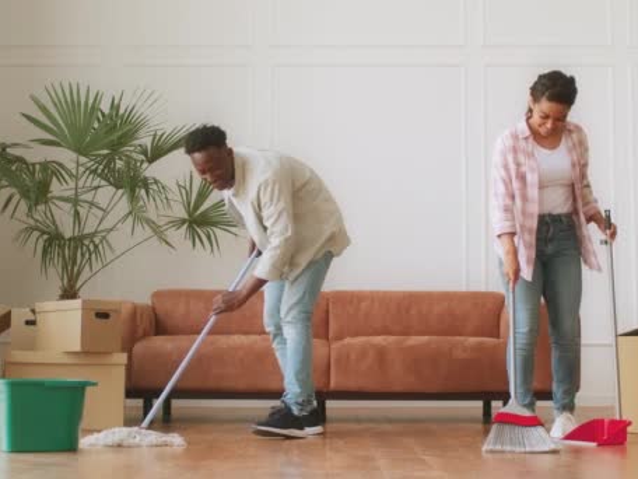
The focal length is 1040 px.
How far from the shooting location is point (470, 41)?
5539mm

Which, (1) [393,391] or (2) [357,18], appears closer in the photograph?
(1) [393,391]

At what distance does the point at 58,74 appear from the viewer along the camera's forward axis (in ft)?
18.2

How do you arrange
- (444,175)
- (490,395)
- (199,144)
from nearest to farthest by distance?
(199,144) < (490,395) < (444,175)

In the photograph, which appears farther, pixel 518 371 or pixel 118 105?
pixel 118 105

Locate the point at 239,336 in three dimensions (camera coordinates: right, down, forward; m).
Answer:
(-0.35, 0.43, 4.55)

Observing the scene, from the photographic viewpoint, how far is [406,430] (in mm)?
3774

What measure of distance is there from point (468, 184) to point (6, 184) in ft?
7.83

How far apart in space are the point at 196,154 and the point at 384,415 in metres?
2.13

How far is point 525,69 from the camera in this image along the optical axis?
5.53 metres

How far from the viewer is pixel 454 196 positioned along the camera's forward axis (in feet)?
18.0

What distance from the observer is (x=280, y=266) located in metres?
3.24

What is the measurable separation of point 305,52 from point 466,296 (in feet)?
5.30

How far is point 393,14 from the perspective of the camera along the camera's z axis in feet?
18.3

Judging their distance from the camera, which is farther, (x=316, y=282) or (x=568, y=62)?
(x=568, y=62)

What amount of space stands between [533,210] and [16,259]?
3233mm

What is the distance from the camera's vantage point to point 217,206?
16.9 feet

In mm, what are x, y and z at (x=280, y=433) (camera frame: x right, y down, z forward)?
(-123, 617, 3303)

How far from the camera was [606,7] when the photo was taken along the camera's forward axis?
18.2 feet

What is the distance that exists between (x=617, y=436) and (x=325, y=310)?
78.5 inches

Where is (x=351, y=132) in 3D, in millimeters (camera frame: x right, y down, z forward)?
(176, -572, 5538)

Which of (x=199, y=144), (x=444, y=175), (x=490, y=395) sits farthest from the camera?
(x=444, y=175)

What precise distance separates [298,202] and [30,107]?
8.71 ft
